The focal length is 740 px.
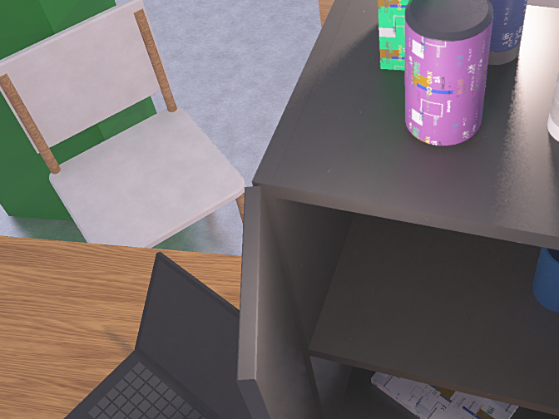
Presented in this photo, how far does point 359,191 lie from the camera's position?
2.003 feet

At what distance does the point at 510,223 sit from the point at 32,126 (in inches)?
65.26

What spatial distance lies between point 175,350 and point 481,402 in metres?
0.479

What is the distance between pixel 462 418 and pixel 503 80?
1.959ft

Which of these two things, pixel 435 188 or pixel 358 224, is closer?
pixel 435 188

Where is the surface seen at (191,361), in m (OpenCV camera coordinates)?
(-0.137, 0.238, 1.167)

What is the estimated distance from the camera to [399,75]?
2.260 ft

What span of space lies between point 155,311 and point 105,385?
5.95 inches

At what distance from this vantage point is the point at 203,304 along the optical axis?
1.126m

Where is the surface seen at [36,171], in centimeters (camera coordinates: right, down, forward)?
(-78.2, -12.2, 242.0)

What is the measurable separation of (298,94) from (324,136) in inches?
2.40

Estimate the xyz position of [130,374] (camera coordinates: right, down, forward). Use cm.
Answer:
(-24.4, 27.0, 122.4)

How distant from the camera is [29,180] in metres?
2.470

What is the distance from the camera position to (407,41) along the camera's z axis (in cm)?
56.6

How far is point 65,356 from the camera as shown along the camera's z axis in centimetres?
127.8

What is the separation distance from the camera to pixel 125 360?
4.078ft

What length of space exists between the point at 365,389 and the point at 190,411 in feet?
0.907

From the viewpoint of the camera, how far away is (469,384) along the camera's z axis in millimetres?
811

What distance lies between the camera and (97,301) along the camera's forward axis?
52.68 inches
